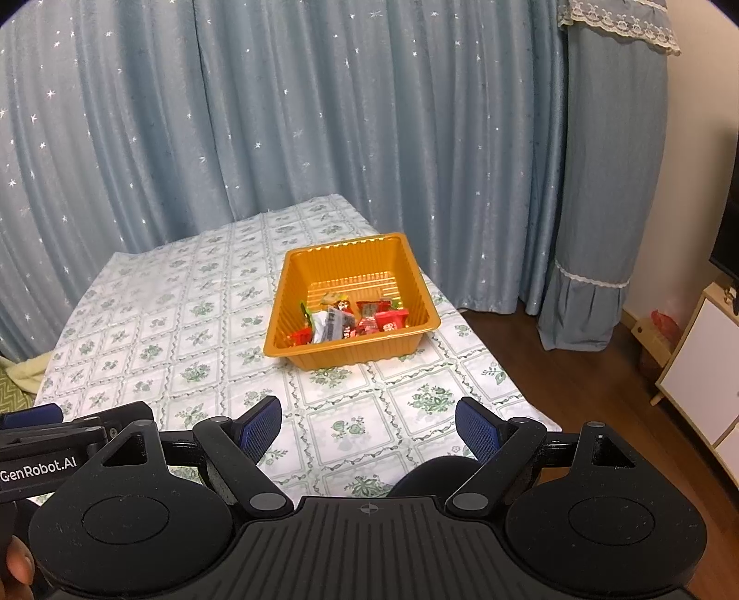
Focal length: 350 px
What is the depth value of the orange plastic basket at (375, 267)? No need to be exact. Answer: 62 centimetres
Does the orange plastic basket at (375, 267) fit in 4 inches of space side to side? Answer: no
